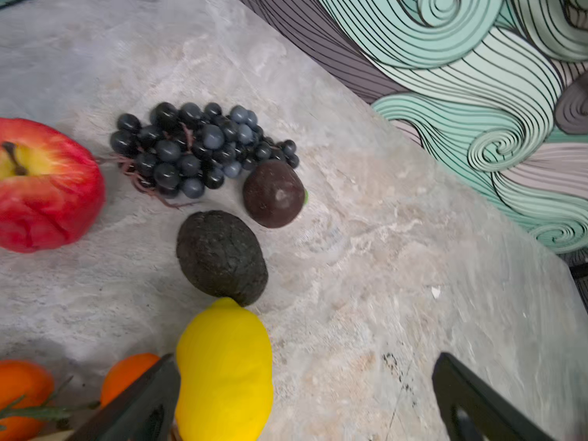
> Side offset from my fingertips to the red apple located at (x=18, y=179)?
Maybe 5.9 inches left.
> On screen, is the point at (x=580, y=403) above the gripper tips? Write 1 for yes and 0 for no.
0.
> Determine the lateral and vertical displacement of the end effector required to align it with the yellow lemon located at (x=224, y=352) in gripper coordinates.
Shift 1.9 inches left and 2.1 inches down.
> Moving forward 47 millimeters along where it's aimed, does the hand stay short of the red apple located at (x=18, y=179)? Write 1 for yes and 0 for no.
1
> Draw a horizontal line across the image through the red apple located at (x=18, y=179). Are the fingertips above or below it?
The fingertips appear below the red apple located at (x=18, y=179) in the image.
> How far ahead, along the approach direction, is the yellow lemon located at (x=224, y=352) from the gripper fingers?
Still 1.8 inches.
